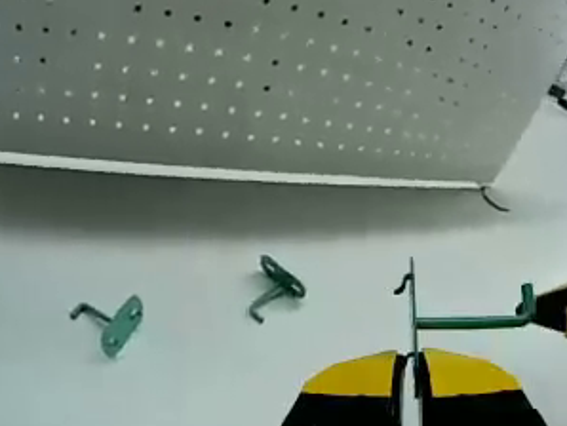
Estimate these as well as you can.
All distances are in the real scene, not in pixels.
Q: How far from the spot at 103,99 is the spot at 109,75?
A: 2 centimetres
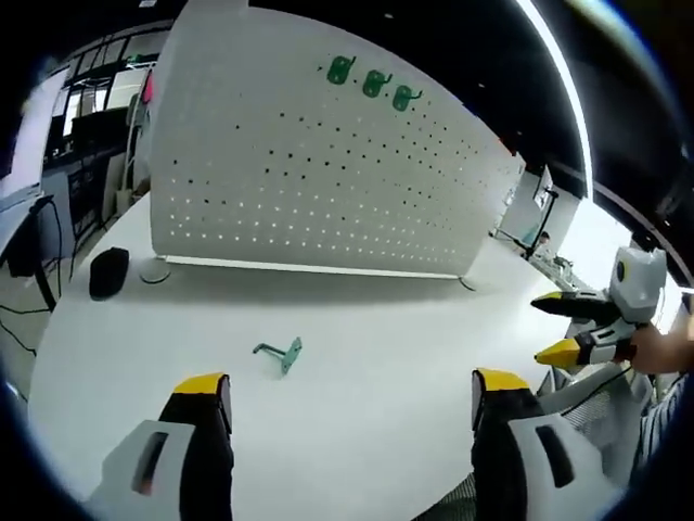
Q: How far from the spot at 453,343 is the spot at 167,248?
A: 47 centimetres
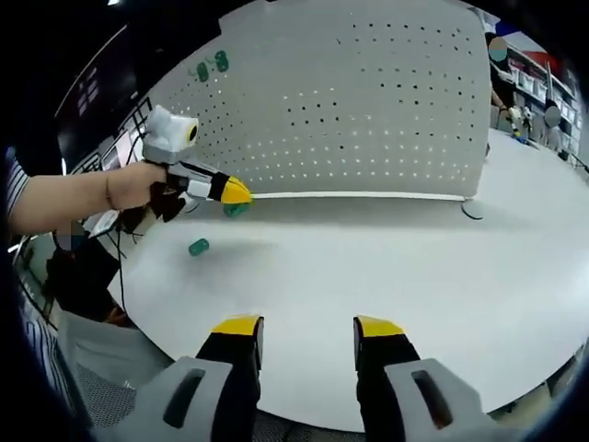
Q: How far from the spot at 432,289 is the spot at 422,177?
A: 20 centimetres
